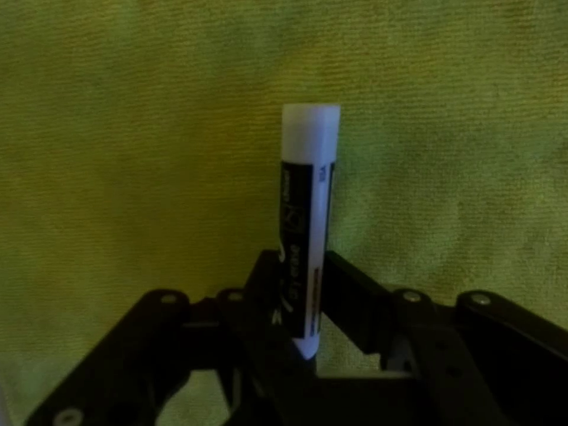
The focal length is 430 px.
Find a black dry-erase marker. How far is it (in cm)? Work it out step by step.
Pixel: (306, 225)
Edges: (279, 229), (328, 232)
Apparent size = sqrt((328 - 279)**2 + (232 - 229)**2) = 49 px
Physical size ~ 1.7 cm
Distance = focal length * physical size / apparent size = 430 * 1.7 / 49 = 14.9 cm
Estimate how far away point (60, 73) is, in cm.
16.5
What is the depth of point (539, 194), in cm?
14.8
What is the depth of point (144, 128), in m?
0.166
